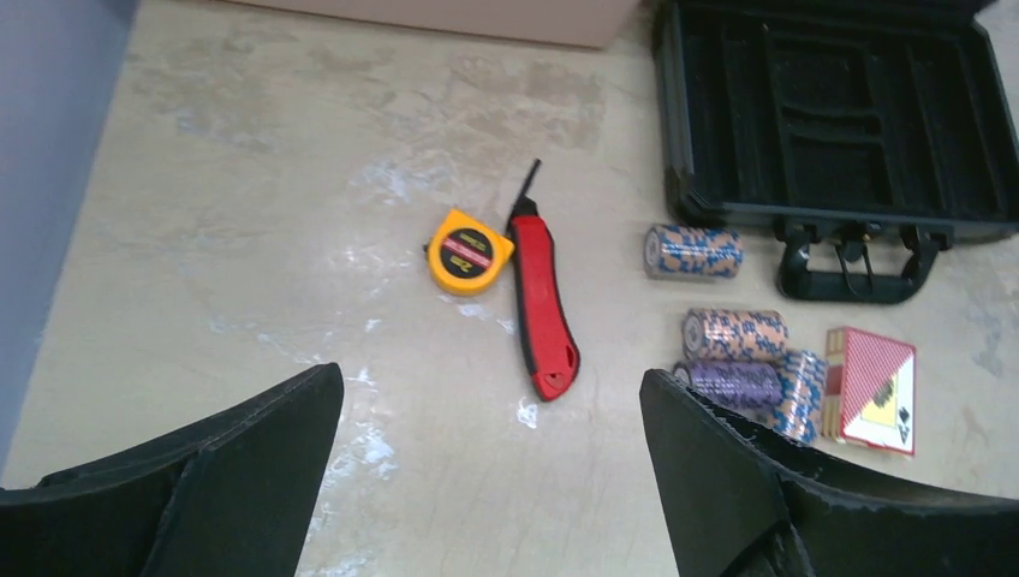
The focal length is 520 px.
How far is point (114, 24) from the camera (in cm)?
41.1
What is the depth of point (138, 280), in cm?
36.7
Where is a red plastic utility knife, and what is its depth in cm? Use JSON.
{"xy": [541, 307], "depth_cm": 38.6}
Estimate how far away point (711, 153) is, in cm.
45.1
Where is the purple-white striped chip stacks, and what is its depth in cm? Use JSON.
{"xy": [736, 384], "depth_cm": 37.3}
